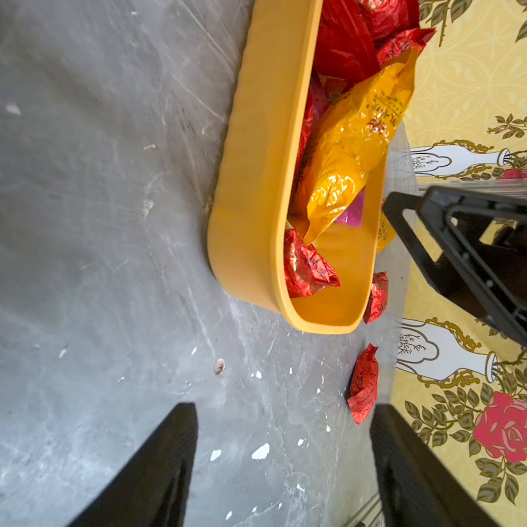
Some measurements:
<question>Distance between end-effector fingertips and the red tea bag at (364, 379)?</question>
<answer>The fingertips are 38.7 centimetres from the red tea bag at (364, 379).</answer>
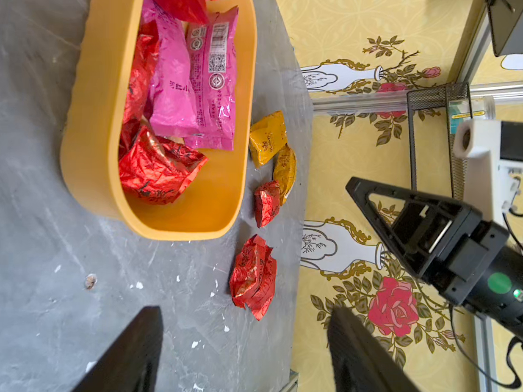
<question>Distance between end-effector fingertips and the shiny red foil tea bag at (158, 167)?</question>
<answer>The fingertips are 13.9 centimetres from the shiny red foil tea bag at (158, 167).</answer>
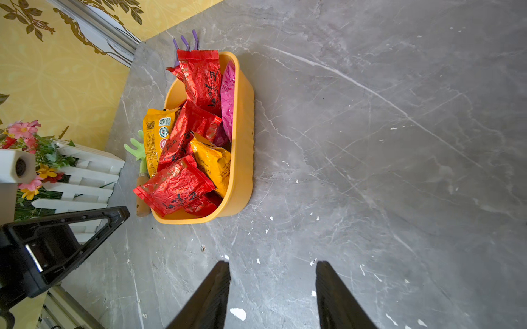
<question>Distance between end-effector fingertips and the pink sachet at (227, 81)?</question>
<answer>The fingertips are 26.6 centimetres from the pink sachet at (227, 81).</answer>
